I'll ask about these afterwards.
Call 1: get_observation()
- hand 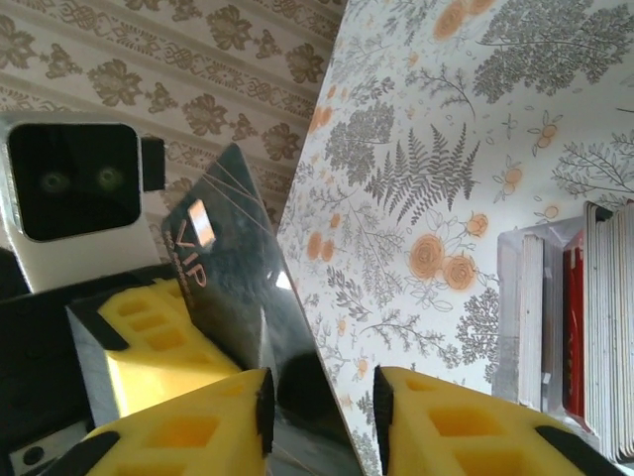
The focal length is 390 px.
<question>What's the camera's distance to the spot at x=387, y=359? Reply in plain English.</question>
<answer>Maybe 357 mm.</answer>
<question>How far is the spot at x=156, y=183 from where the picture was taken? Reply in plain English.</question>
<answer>Roughly 161 mm.</answer>
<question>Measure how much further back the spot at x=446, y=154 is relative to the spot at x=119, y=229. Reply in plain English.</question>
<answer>Estimated 192 mm.</answer>
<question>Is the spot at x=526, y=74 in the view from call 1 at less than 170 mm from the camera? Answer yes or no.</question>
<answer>no</answer>
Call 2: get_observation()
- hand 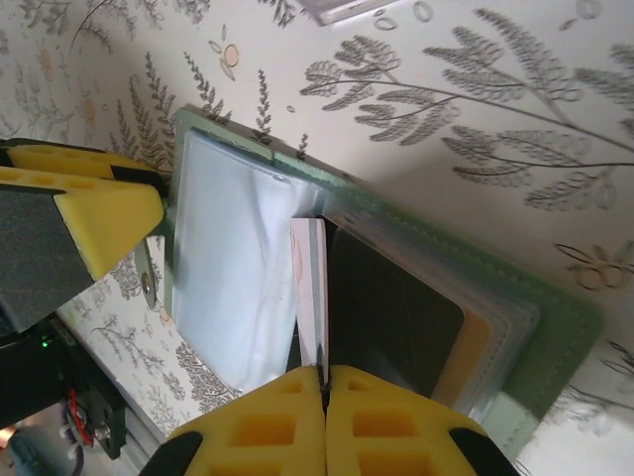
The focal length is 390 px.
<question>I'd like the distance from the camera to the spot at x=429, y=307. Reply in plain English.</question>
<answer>Estimated at 102 mm.</answer>
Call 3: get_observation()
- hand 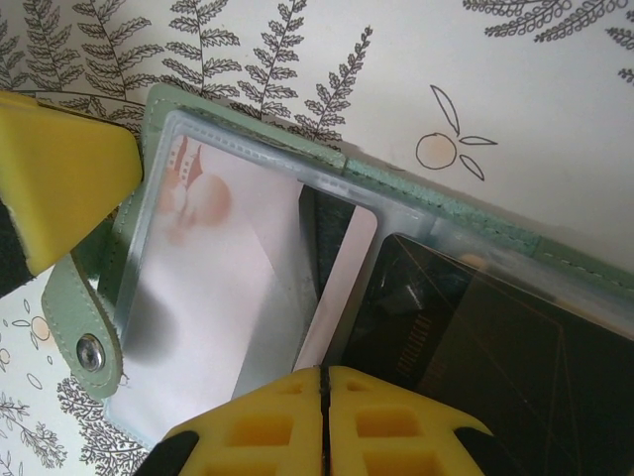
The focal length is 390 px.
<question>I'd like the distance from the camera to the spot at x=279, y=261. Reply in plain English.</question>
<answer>The spot at x=279, y=261 sits about 92 mm away.</answer>
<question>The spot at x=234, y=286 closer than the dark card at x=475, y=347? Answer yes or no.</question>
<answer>no</answer>
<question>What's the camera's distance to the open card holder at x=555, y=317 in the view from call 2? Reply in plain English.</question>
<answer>I'd say 90 mm.</answer>
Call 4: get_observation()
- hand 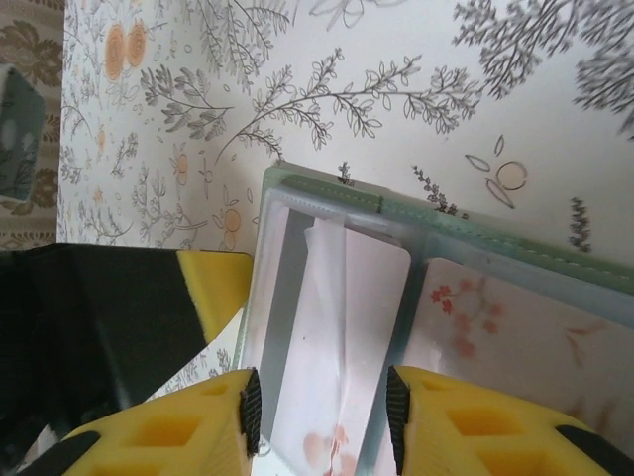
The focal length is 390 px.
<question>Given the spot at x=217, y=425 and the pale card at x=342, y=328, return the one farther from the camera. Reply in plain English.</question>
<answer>That would be the pale card at x=342, y=328.</answer>
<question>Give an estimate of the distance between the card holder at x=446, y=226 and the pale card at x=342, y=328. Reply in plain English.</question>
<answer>Roughly 43 mm.</answer>
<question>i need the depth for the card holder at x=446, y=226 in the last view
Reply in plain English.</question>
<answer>It's 111 mm away.</answer>
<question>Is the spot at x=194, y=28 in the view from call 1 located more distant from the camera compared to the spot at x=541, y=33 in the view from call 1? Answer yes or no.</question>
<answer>yes</answer>
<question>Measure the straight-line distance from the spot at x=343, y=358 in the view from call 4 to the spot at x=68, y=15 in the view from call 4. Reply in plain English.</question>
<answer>Roughly 414 mm in a straight line.</answer>
